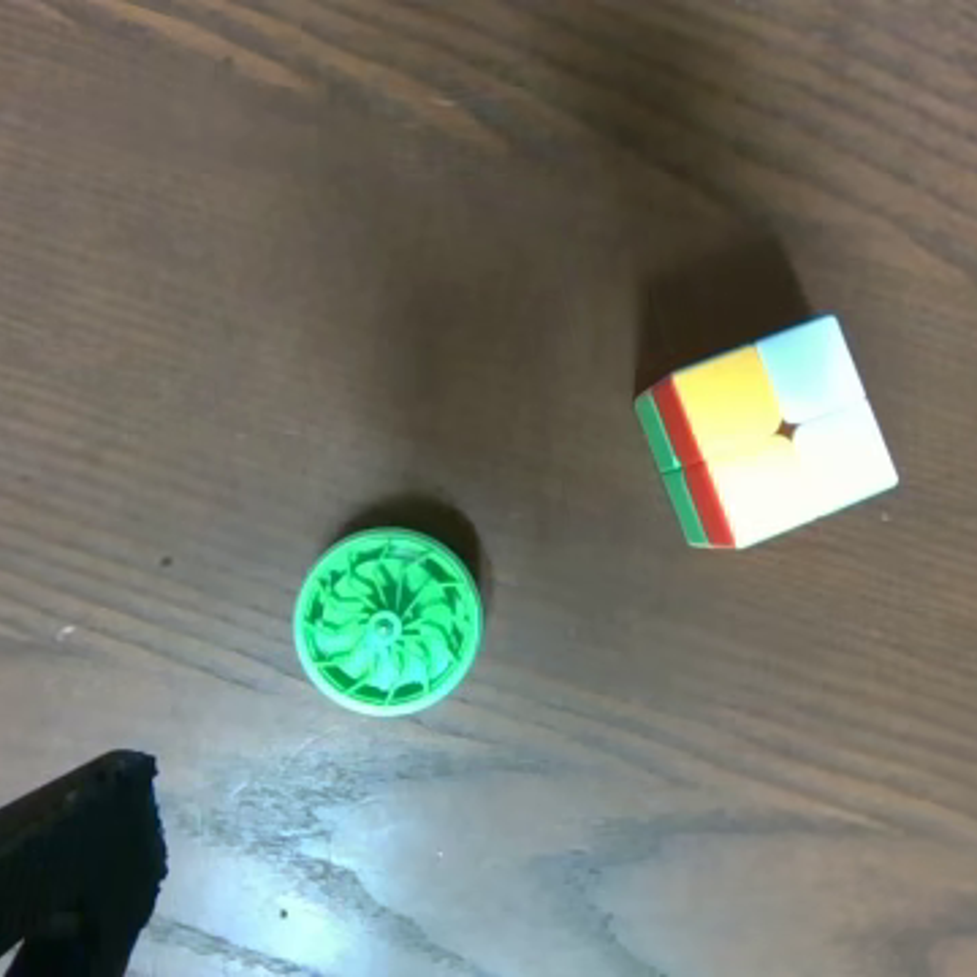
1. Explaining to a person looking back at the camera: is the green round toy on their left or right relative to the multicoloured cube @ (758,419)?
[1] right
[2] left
[1] right
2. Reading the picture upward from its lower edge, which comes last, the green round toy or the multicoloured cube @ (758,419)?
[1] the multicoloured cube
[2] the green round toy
[1] the multicoloured cube
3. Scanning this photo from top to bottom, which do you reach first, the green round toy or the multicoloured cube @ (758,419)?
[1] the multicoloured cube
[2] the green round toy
[1] the multicoloured cube
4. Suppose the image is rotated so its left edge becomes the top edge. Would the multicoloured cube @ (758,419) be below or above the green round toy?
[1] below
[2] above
[1] below
